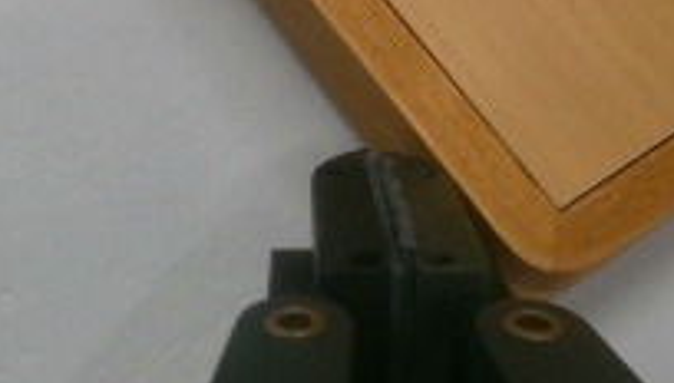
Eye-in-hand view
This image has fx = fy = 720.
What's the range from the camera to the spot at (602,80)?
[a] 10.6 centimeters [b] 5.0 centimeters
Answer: a
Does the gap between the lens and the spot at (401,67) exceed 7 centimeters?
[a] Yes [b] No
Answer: a
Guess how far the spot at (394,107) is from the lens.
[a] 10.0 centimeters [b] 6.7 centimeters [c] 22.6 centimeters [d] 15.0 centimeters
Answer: a
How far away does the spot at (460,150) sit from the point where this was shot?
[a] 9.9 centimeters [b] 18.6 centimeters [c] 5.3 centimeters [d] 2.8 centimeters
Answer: a
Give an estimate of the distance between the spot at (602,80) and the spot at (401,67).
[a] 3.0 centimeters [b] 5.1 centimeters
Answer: a
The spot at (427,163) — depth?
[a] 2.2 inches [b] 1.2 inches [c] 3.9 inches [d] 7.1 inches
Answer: c
